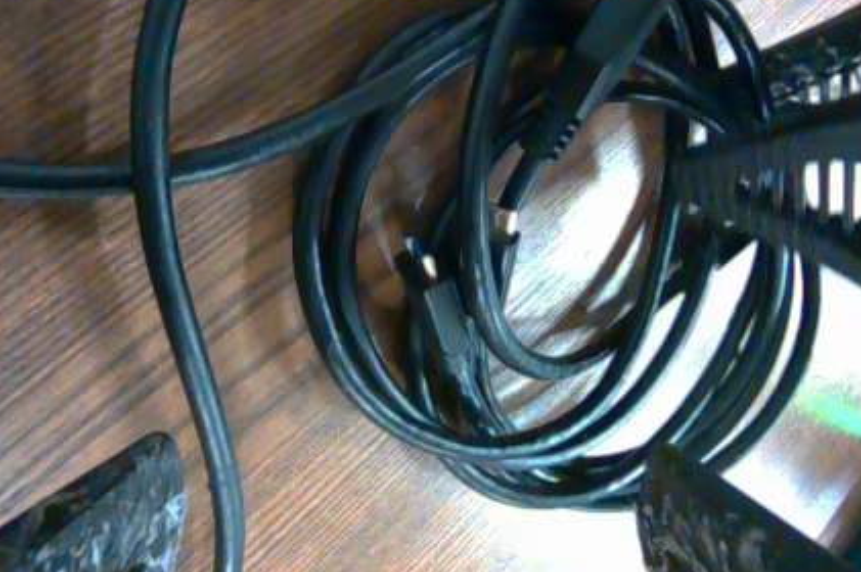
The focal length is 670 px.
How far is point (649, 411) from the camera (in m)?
0.209
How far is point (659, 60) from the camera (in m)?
0.162
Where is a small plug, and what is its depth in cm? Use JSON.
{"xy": [635, 3], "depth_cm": 13.2}
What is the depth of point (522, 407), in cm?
17.9
